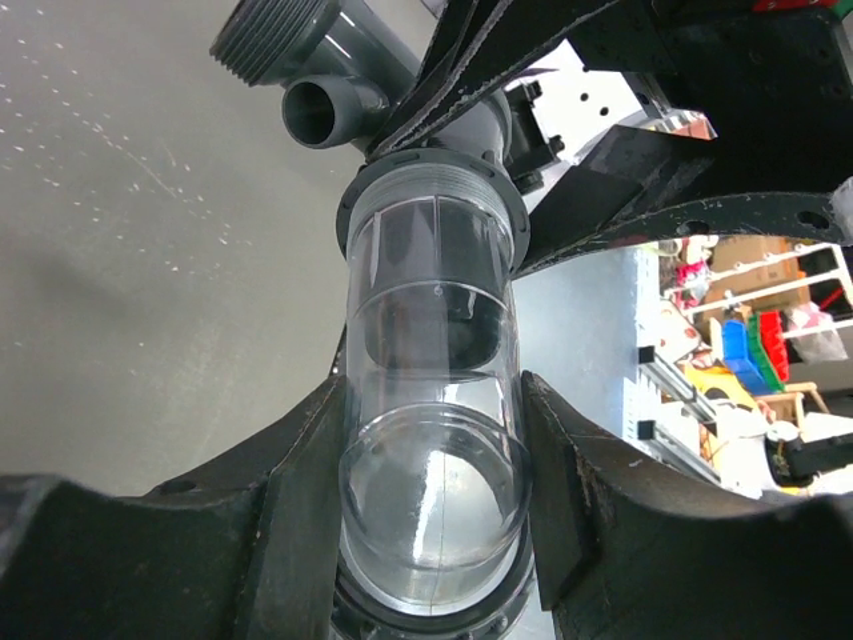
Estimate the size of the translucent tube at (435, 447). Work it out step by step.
Physical span ≈ 12.3 cm
Endpoints: (435, 166), (435, 614)
Span in pixels = 614 - 166 = 448 px
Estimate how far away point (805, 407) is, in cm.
314.3
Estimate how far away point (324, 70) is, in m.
0.17
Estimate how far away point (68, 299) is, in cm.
29.3
